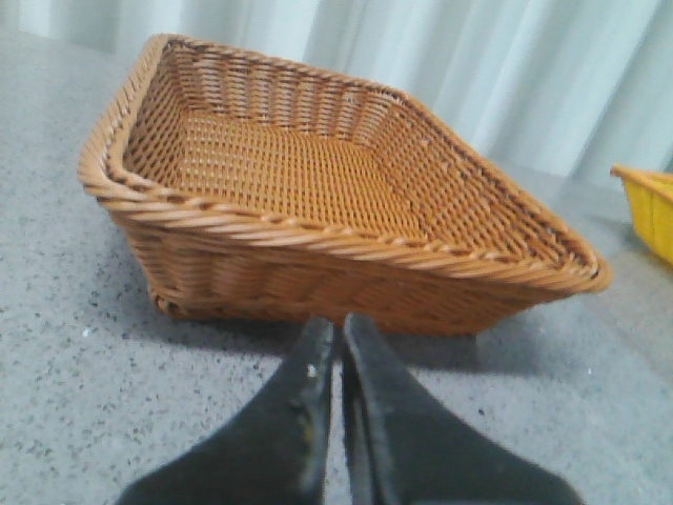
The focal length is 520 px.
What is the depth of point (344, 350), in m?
0.10
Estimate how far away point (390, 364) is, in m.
0.09
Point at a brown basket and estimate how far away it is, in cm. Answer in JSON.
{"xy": [277, 188], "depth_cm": 35.2}
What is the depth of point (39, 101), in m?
0.40
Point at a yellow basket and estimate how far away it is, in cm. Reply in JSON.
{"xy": [648, 188], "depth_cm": 48.3}
